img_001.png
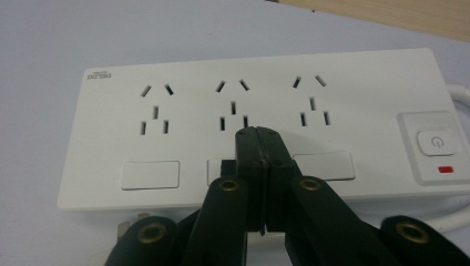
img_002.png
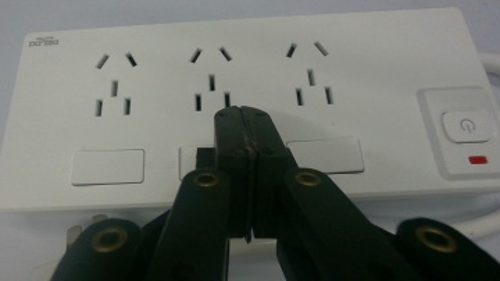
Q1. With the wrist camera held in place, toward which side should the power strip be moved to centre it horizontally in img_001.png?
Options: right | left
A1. left

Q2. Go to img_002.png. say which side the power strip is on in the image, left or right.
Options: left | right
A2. right

